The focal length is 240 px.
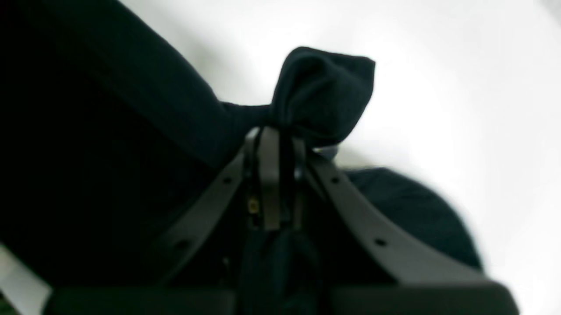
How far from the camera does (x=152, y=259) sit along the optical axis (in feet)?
0.17

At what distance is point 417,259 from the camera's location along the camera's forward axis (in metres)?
0.05

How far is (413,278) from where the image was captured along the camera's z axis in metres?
0.05

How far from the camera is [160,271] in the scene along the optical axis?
0.05m

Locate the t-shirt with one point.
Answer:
[324, 96]

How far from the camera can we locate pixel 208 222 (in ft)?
0.21

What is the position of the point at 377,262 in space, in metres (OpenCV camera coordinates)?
(0.020, 0.022, 0.051)

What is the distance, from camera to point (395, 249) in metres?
0.05

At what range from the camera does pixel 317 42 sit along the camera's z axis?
249 mm

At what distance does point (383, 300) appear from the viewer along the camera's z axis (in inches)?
1.39
